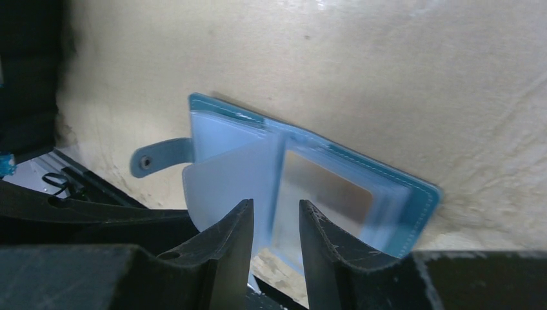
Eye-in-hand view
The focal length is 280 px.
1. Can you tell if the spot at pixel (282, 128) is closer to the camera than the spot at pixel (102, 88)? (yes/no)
yes
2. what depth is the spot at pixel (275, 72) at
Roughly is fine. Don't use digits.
sixteen centimetres
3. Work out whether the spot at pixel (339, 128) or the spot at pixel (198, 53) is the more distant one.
the spot at pixel (198, 53)
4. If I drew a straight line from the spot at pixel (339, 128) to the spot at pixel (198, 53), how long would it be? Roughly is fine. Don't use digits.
eleven centimetres
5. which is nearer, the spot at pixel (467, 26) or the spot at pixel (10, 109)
the spot at pixel (467, 26)
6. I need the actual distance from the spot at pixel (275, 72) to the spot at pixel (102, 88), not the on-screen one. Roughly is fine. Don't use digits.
twenty-two centimetres
